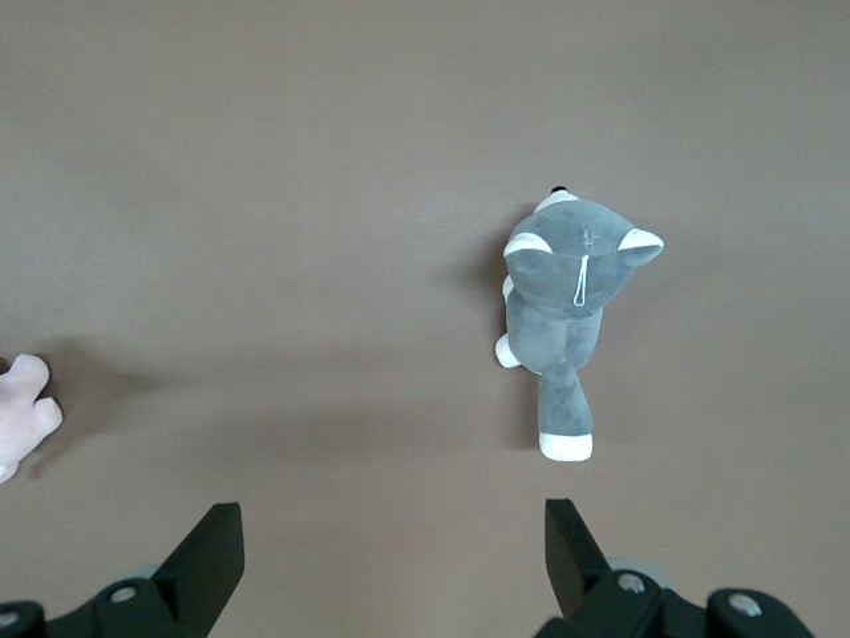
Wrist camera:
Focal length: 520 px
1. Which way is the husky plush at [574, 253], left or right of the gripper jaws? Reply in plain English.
My answer: right.
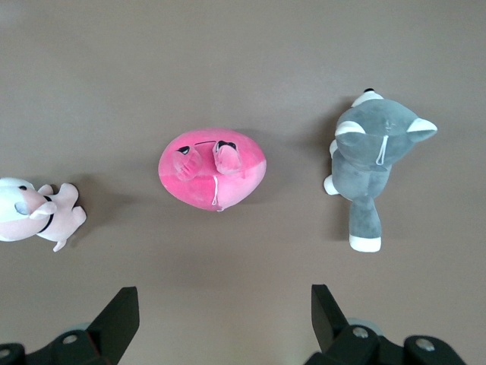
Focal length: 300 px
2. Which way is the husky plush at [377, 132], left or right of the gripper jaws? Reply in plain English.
My answer: right.
